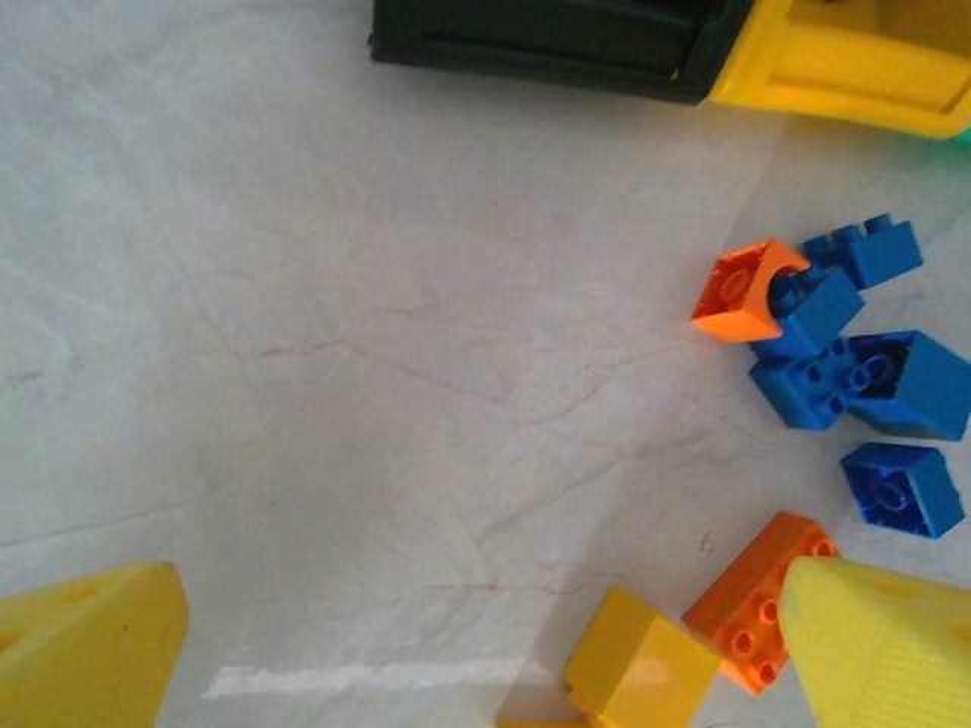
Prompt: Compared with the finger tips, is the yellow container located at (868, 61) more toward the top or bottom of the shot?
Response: The yellow container located at (868, 61) is closer to the top edge than the finger tips.

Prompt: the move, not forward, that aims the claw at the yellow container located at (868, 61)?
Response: 14.2cm right and 7.8cm up, roughly.

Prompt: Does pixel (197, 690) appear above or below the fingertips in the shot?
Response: Pixel (197, 690) appears below the fingertips in the shot.

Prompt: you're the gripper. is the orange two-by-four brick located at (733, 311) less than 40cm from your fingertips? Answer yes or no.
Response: Yes.

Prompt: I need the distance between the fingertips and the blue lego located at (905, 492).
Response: The gap is 22.3cm.

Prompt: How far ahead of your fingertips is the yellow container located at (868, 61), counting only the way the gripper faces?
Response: Approx. 17.2cm.

